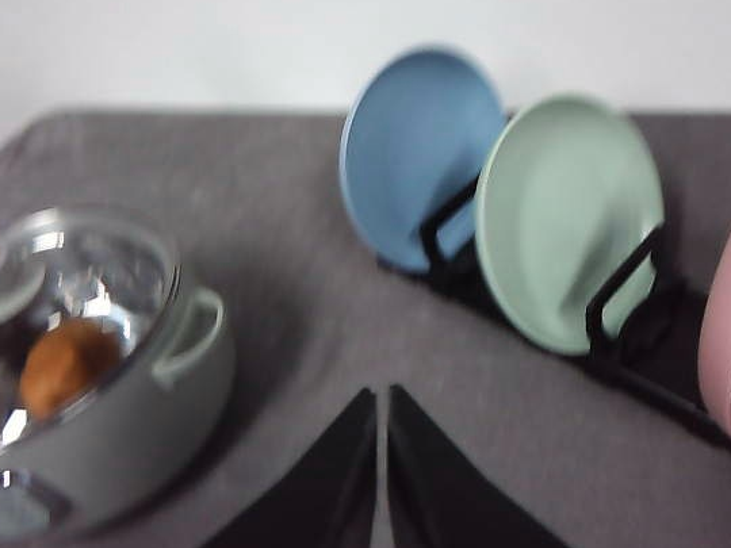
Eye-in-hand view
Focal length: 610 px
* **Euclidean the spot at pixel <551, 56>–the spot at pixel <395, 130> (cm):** 28.8
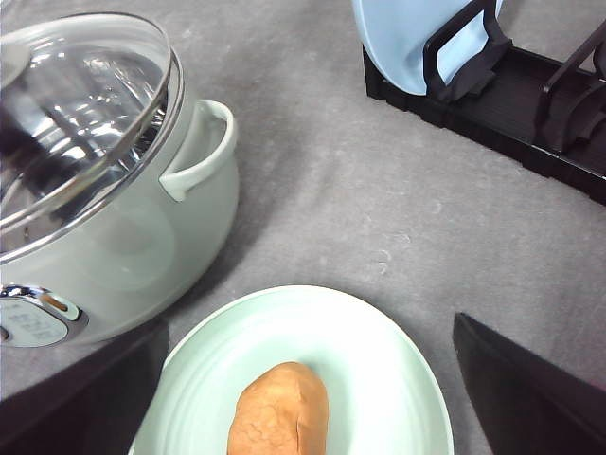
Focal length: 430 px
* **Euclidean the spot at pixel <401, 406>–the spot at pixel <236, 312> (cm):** 13.3
